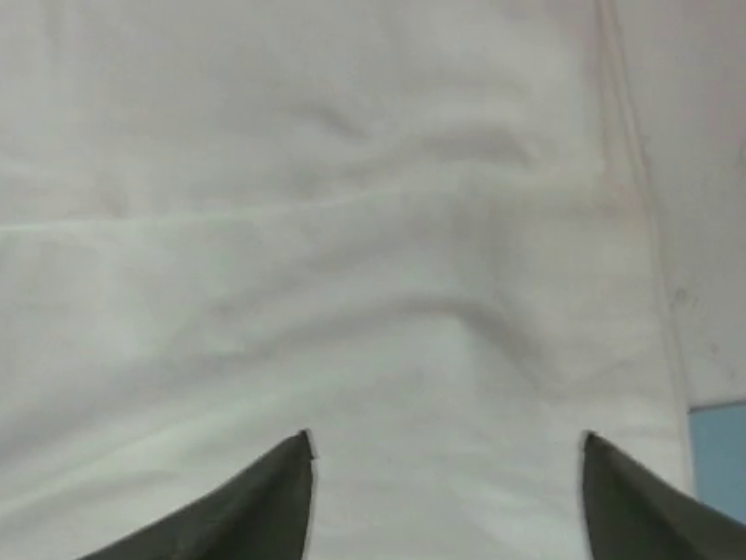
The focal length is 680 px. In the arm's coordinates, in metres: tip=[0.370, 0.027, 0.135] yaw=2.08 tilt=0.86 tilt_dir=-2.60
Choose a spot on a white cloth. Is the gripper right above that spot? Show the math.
White cloth: pixel (239, 193)
Going straight down, the gripper lands at: (459, 413)
Gap right in the image: about -0.083 m
Gap up in the image: about 0.084 m
Image right, in the arm's axes = (cos(yaw), sin(yaw)) = (cos(2.08), sin(2.08)) = (-0.487, 0.873)
Image up, in the arm's axes = (-sin(yaw), cos(yaw)) = (-0.873, -0.487)
Move = gap right * image right + gap up * image up = -0.083 * (-0.487, 0.873) + 0.084 * (-0.873, -0.487) = (-0.033, -0.113) m
New position = tip + move = (0.370, 0.027) + (-0.033, -0.113) = (0.337, -0.086) m
Distance to move = sqrt((-0.033)^2 + (-0.113)^2) = 0.118 m
Lined up (within 0.02 m)? 0.118 >= 0.02, so no
